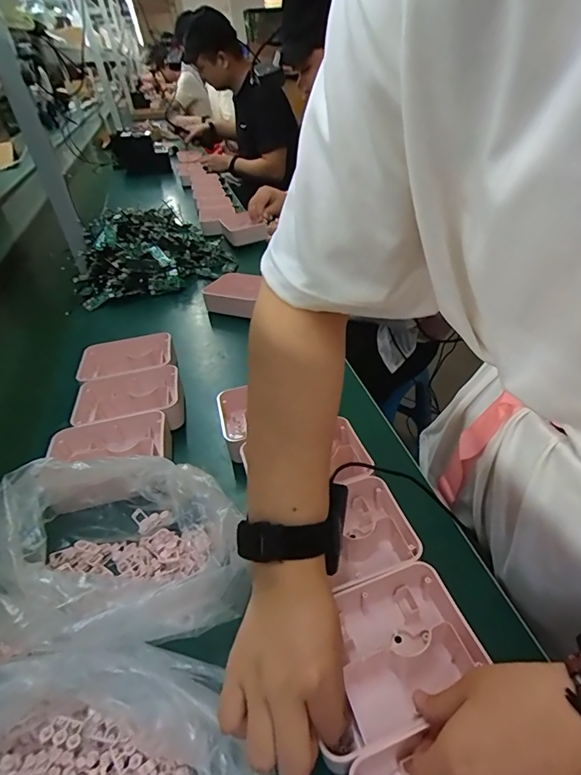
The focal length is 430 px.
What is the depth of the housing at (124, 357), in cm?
64.0
